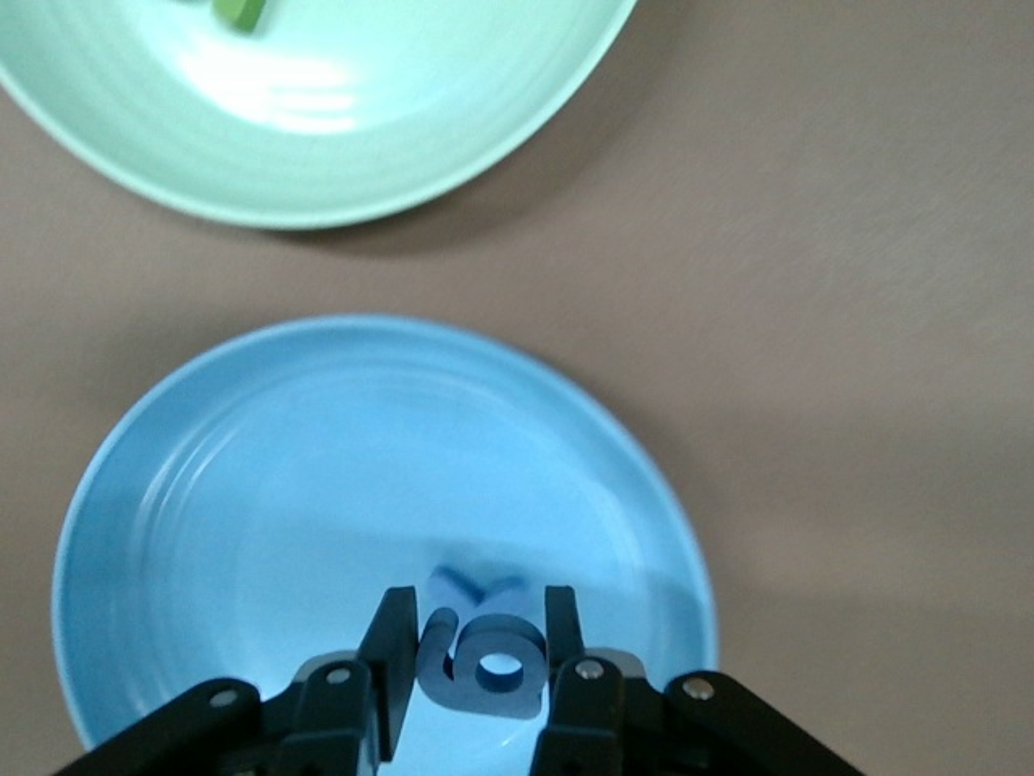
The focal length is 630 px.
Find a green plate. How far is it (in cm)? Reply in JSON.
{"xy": [346, 112], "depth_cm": 19.1}
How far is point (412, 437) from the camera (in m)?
0.20
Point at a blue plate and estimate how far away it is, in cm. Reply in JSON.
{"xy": [325, 461], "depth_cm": 20.6}
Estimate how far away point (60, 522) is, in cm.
22.1
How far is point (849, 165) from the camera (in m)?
0.18
